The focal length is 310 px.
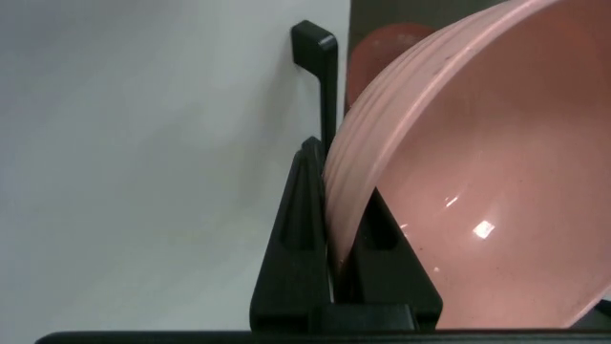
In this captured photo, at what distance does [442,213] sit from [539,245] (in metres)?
0.053

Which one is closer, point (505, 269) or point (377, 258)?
point (377, 258)

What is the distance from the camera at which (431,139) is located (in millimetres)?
140

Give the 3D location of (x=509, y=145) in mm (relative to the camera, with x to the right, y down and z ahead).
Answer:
(98, -14, 149)

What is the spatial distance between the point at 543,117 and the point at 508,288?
86mm

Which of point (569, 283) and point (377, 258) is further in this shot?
point (569, 283)

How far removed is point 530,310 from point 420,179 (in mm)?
87

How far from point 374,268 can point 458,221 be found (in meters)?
0.108

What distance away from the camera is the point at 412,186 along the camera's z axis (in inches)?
5.72

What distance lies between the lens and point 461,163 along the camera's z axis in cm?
15.0

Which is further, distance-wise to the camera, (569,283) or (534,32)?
(569,283)

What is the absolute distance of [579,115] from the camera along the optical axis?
132 millimetres

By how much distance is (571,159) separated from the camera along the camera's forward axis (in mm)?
143

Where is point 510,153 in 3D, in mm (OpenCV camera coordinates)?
(100, -10, 151)

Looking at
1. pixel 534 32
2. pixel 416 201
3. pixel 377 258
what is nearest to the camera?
pixel 377 258

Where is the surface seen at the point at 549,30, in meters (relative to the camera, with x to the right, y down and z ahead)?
(0.087, -0.052, 0.110)

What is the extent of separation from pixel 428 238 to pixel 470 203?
2.9cm

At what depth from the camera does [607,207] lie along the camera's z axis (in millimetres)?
139

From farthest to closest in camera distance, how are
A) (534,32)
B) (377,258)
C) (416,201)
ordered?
(416,201) → (534,32) → (377,258)

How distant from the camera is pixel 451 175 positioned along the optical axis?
151 millimetres

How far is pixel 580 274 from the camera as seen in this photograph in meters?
0.148

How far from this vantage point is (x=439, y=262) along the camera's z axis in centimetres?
15.6
